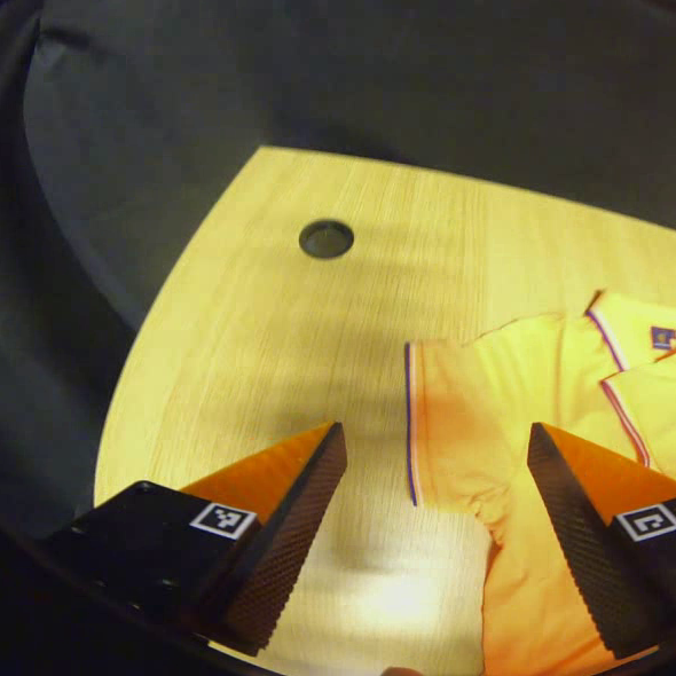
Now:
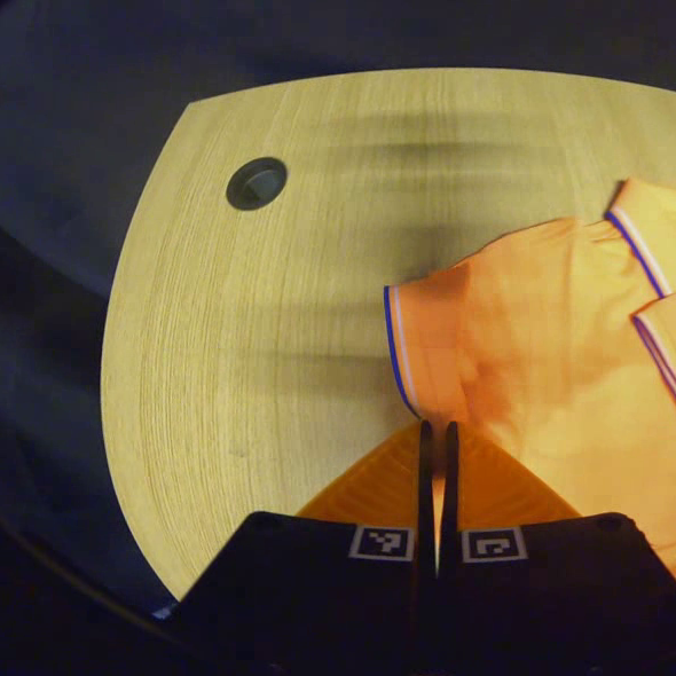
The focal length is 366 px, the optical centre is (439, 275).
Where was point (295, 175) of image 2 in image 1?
[360, 242]
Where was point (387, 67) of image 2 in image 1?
[442, 173]
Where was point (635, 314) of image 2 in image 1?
[603, 380]
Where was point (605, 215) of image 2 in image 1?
[586, 313]
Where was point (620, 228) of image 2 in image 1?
[596, 322]
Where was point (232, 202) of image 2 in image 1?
[303, 248]
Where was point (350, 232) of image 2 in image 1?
[403, 295]
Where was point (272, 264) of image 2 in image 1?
[335, 306]
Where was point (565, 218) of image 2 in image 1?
[558, 311]
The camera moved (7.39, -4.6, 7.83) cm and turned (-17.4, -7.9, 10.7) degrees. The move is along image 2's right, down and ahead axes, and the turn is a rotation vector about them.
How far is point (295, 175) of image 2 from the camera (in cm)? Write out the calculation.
Same point in image 1: (360, 242)
Lens distortion: too large to triangulate
Depth ≈ 28.2 cm
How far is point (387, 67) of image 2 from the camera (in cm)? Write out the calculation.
Same point in image 1: (442, 173)
Lens distortion: too large to triangulate
Depth ≈ 31.3 cm
